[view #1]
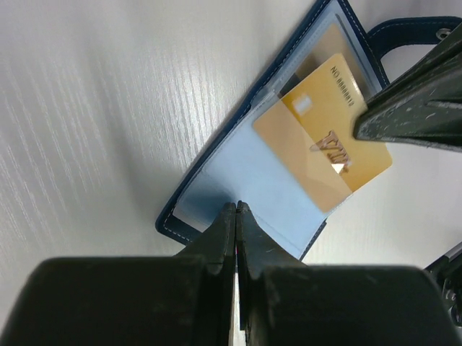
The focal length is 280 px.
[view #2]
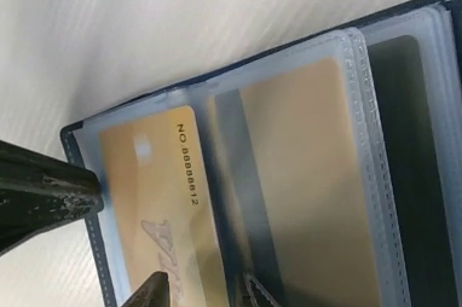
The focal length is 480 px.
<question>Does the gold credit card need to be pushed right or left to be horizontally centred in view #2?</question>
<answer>right</answer>
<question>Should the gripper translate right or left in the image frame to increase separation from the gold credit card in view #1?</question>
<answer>left</answer>
